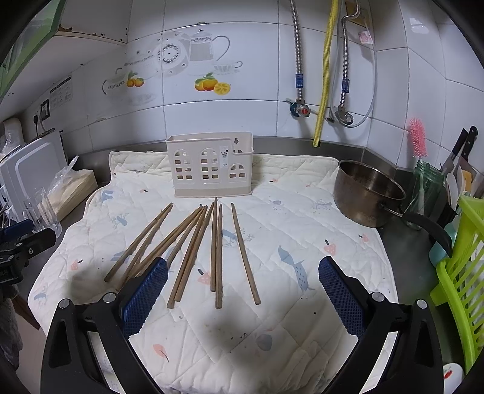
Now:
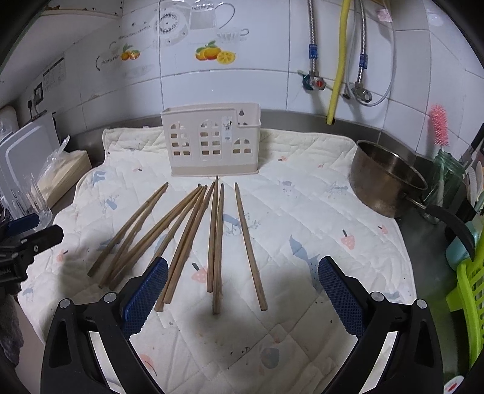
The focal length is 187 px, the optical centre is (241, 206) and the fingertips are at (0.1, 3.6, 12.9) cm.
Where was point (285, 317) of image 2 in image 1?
[276, 310]
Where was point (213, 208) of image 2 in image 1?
[214, 225]
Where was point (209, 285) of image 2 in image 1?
[212, 286]
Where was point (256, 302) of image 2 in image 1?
[252, 298]
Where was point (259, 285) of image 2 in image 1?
[253, 285]
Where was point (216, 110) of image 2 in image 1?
[214, 139]
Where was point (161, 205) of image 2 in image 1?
[168, 222]
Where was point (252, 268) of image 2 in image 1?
[247, 272]
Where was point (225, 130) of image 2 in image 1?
[222, 157]
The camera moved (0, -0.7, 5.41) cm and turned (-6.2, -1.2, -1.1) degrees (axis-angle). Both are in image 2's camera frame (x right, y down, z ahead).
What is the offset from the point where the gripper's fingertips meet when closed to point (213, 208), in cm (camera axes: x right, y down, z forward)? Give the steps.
Match in image 1: (214, 225)
Lens distortion: small
Without the rotation = (214, 225) rotated by (6.2, 1.2, 1.1) degrees = (218, 204)
Disparity in x = 218 - 213 = 5 px, too small to triangulate
Depth by eye ≈ 29.8 cm
Right of the camera ≈ -4.5 cm
Down from the camera ≈ 0.5 cm
From the fingertips = (right, down, depth) - fingertips = (-4.5, 0.5, 29.8) - (0.1, 3.6, 12.9) = (-4.6, -3.1, 16.9) cm
Between the fingers? no
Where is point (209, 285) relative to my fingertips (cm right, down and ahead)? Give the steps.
Match in image 1: (212, 286)
Lens distortion: small
Without the rotation = (212, 286) rotated by (6.2, 1.2, 1.1) degrees = (216, 262)
Disparity in y = 262 - 285 = -23 px
Pixels from centre = 262 - 206 = 56 px
Depth = (focal length · move down - pixels from centre · move ahead) / disparity = (187 · (-0.7) - 56 · 5.41) / (-23) = (-130.9 - 302.96) / (-23) = -433.86 / (-23) = 18.9 cm
Right of the camera ≈ -3.5 cm
Down from the camera ≈ 8.7 cm
From the fingertips = (right, down, depth) - fingertips = (-3.5, 8.7, 18.9) - (0.1, 3.6, 12.9) = (-3.6, 5.1, 6.0) cm
Between the fingers? no
